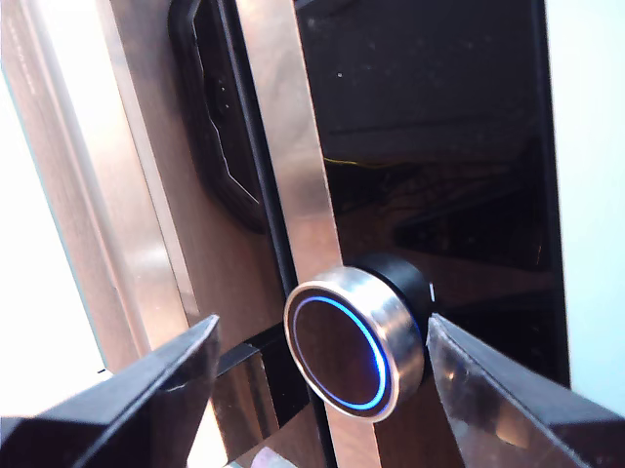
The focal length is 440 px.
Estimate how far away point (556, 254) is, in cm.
10.3
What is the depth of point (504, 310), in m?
0.12
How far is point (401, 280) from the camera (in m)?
0.14
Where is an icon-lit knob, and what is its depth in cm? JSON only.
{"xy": [353, 329], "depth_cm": 13.4}
